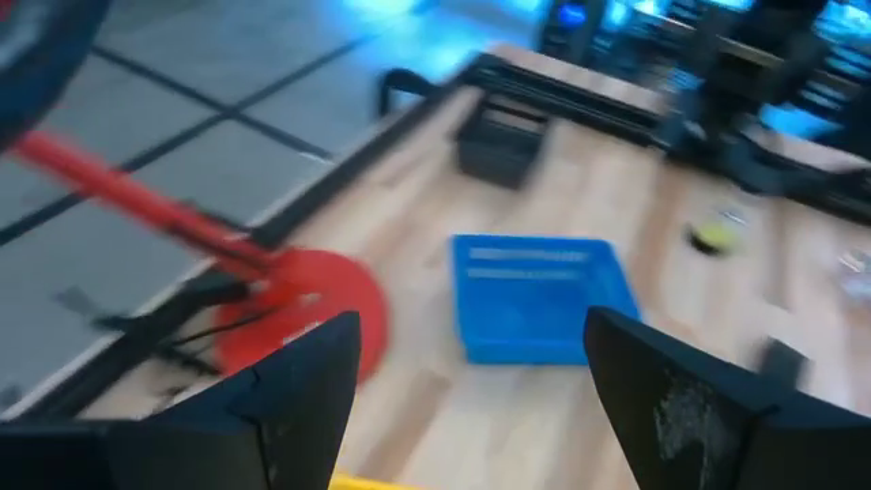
In this wrist-cam shot, is the blue tray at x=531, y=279 right of the fingers?
(a) Yes (b) No
=> (a) Yes
Robot, how far forward along the approach axis is the blue tray from your fingertips?
(a) 48.6 centimeters (b) 78.5 centimeters (c) 30.1 centimeters (d) 18.7 centimeters
=> (c) 30.1 centimeters
